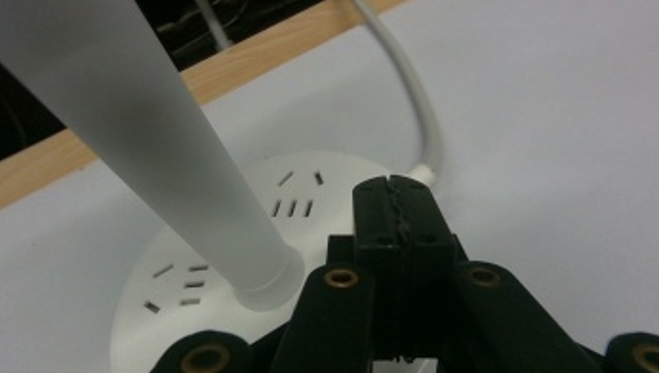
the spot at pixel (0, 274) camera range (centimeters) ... 21.4
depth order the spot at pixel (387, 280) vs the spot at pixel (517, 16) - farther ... spot at pixel (517, 16)
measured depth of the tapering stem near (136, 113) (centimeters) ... 7.7
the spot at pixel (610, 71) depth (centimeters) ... 19.1
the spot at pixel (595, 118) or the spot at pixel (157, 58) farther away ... spot at pixel (595, 118)
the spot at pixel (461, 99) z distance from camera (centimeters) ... 20.5
